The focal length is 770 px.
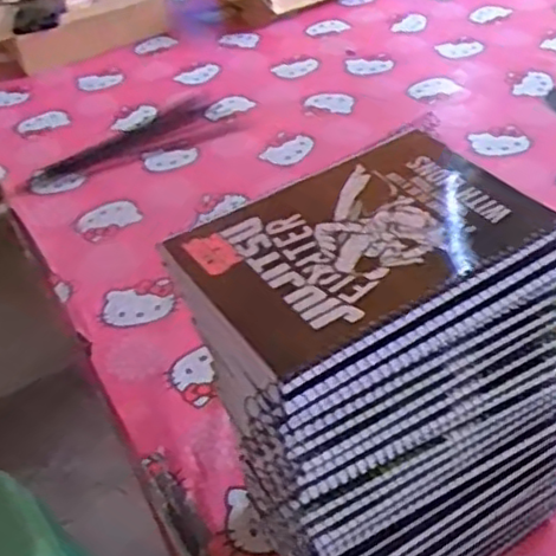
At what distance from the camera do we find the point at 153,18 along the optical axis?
1413 millimetres

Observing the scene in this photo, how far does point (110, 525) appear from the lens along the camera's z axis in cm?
174.5

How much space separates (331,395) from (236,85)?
0.938 m

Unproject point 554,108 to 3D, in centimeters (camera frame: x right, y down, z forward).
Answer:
(39.6, -24.4, 105.5)

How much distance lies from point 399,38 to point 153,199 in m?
0.553

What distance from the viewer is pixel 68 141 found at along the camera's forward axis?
3.913ft

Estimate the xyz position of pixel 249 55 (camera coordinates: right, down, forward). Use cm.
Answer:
(-4.9, -39.2, 134.3)

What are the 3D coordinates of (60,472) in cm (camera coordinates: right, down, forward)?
(-46.1, 41.7, 173.0)

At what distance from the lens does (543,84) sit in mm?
1098

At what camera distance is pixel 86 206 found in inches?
41.18

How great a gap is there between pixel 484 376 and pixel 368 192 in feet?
0.446

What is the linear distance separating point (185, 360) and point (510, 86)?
0.670m

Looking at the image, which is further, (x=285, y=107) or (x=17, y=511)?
(x=285, y=107)

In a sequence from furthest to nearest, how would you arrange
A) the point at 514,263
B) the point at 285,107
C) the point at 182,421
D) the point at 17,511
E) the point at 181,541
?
1. the point at 285,107
2. the point at 17,511
3. the point at 182,421
4. the point at 181,541
5. the point at 514,263

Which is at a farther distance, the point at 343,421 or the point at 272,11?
the point at 272,11

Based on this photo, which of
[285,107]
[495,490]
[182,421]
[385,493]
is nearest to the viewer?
[385,493]

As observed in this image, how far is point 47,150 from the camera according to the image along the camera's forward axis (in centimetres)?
119.2

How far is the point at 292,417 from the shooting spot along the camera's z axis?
387mm

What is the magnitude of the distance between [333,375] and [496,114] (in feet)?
2.592

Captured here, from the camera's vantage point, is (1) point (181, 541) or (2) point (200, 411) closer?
(1) point (181, 541)

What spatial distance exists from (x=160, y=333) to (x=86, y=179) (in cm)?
36.0

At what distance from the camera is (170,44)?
1.405 m

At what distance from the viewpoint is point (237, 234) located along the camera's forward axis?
46.5 cm
